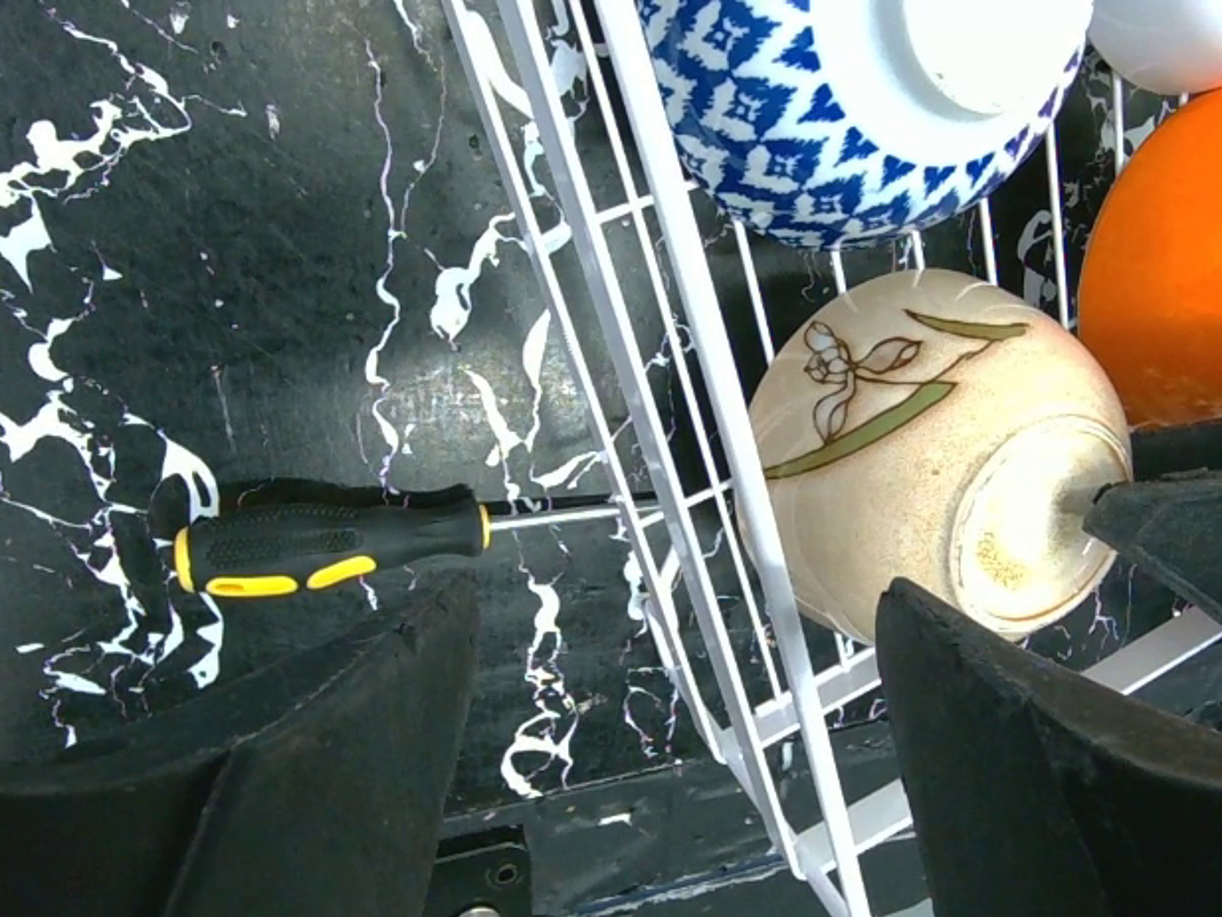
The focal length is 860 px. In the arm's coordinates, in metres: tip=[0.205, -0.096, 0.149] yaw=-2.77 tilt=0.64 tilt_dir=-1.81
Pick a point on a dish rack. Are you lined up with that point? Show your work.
Dish rack: at (811, 682)
Where the gripper would land if lowered straight down: (508, 397)
Offset right in the image ~ 0.023 m
Offset up in the image ~ -0.020 m
Image right, in the arm's axes = (cos(yaw), sin(yaw)) = (cos(-2.77), sin(-2.77)) = (-0.932, -0.363)
Image up, in the arm's axes = (-sin(yaw), cos(yaw)) = (0.363, -0.932)
Move = offset right * image right + offset up * image up = 0.023 * (-0.932, -0.363) + (-0.020) * (0.363, -0.932) = (-0.029, 0.010) m
New position = tip + move = (0.205, -0.096) + (-0.029, 0.010) = (0.176, -0.086) m
Distance to move = sqrt((-0.029)**2 + 0.010**2) = 0.031 m
Lined up (within 0.02 m)? 0.031 >= 0.02, so no
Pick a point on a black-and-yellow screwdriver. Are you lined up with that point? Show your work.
Black-and-yellow screwdriver: at (274, 549)
Where the gripper would land if lowered straight down: (508, 397)
Offset right in the image ~ -0.070 m
Offset up in the image ~ -0.029 m
Image right, in the arm's axes = (cos(yaw), sin(yaw)) = (cos(-2.77), sin(-2.77)) = (-0.932, -0.363)
Image up, in the arm's axes = (-sin(yaw), cos(yaw)) = (0.363, -0.932)
Move = offset right * image right + offset up * image up = -0.070 * (-0.932, -0.363) + (-0.029) * (0.363, -0.932) = (0.055, 0.052) m
New position = tip + move = (0.205, -0.096) + (0.055, 0.052) = (0.260, -0.044) m
Distance to move = sqrt(0.055**2 + 0.052**2) = 0.076 m
Lined up (within 0.02 m)? 0.076 >= 0.02, so no
